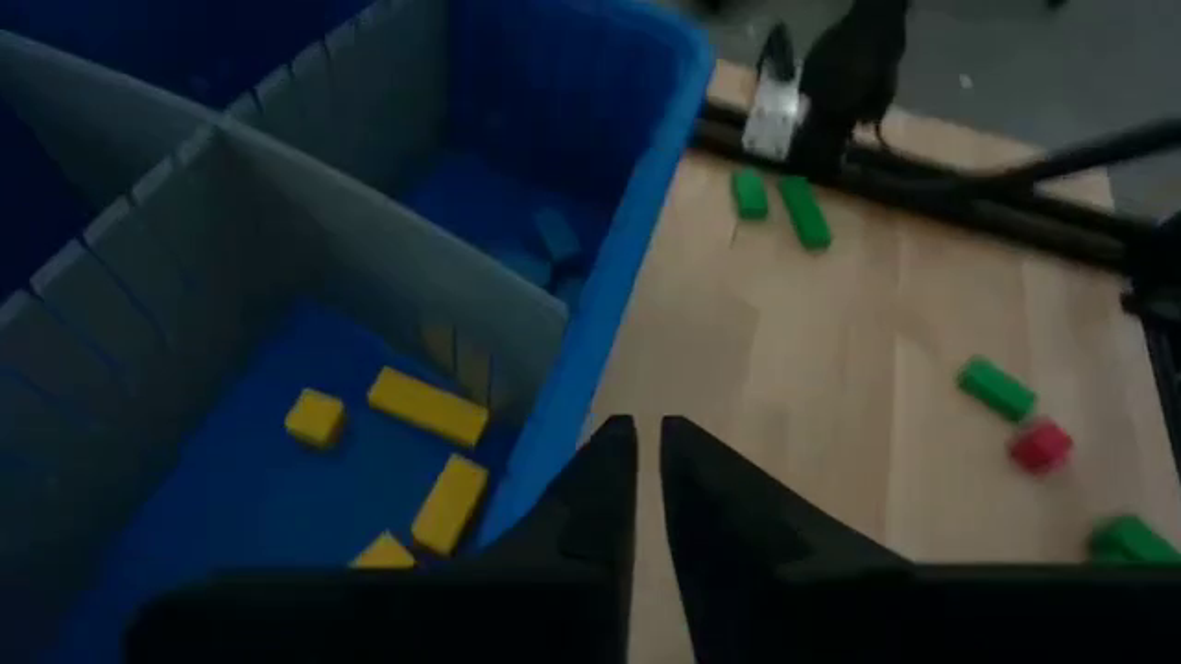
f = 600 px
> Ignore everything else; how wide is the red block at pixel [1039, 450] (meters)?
0.042
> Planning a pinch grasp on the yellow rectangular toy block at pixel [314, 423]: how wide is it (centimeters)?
3.6
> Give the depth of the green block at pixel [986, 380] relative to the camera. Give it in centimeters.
52.8
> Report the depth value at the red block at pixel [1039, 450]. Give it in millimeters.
484
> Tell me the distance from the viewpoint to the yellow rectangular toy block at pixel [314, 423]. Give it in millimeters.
419
